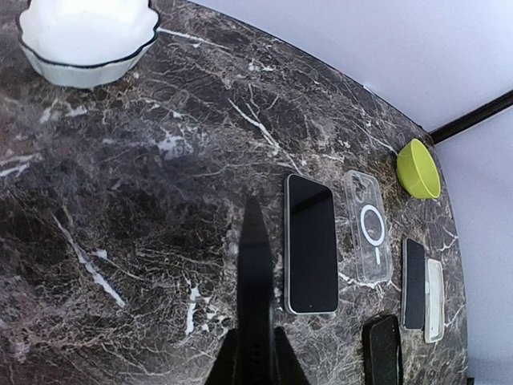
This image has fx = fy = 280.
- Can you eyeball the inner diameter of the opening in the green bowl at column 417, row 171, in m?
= 0.10
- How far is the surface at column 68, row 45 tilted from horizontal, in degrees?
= 1
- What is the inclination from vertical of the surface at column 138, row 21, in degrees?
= 49
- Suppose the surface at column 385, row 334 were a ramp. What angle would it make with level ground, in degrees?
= 2
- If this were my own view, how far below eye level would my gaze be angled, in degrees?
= 52
